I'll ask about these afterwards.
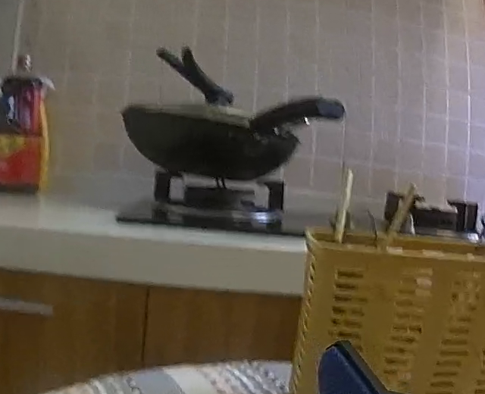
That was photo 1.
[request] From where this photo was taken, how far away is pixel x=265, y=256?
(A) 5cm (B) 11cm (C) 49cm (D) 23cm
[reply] C
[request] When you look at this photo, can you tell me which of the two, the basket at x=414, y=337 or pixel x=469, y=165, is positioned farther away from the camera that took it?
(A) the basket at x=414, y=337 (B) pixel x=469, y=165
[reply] B
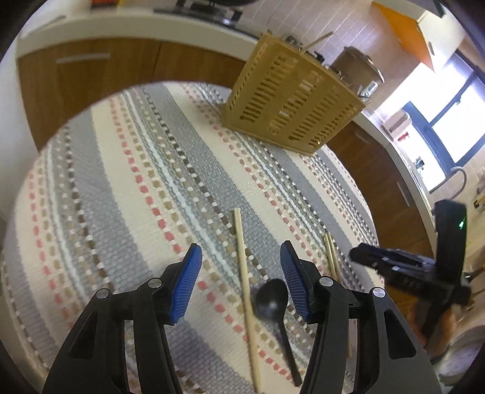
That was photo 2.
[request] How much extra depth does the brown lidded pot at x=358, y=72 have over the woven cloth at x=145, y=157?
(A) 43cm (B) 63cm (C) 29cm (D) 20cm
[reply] A
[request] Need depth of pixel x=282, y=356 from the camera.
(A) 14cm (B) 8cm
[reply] A
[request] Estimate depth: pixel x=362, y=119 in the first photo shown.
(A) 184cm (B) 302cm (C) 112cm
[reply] C
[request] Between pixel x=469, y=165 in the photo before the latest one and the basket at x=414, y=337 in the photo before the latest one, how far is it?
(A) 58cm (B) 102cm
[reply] B
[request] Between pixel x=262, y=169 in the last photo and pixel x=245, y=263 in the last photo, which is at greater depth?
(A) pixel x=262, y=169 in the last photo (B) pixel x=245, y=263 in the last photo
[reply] A
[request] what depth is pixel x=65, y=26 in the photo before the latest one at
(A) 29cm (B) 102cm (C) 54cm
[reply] B
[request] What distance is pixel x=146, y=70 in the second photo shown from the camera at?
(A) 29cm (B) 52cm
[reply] A
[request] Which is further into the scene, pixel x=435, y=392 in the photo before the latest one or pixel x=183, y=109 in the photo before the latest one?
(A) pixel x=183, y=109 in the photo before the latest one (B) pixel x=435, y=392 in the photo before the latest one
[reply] A
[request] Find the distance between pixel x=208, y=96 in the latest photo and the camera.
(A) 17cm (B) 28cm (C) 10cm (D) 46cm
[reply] B
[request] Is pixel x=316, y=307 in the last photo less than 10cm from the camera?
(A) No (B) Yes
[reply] B
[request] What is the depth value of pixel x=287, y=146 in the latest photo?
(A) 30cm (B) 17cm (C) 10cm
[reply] A
